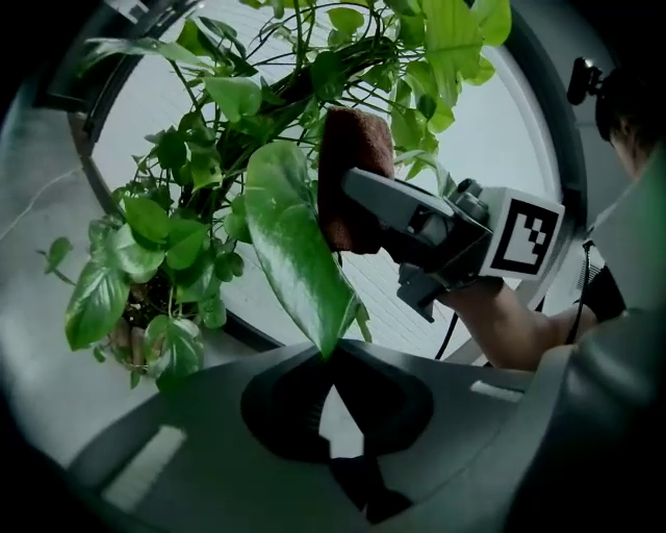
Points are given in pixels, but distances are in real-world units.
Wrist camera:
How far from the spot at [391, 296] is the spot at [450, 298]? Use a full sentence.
As the crow flies, the spot at [450, 298] to the spot at [391, 296] is 30 inches.

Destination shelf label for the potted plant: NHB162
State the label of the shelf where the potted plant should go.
The potted plant should go to the shelf labelled NHB162.

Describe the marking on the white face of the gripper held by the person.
A black-and-white square marker pattern

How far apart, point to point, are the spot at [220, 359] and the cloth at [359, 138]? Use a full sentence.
Taking depth into account, the spot at [220, 359] and the cloth at [359, 138] are 44 inches apart.

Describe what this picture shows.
A person uses a hand-held gripper to hold a brown cloth or sponge-like item against a large green leaf of a trailing plant, seen through a round, fisheye-like view.

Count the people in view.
There is one person in view.

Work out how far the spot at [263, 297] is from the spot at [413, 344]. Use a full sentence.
From the spot at [263, 297] to the spot at [413, 344] it is 44 inches.

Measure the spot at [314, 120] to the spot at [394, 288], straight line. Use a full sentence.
Going straight from the spot at [314, 120] to the spot at [394, 288] covers 33 inches.

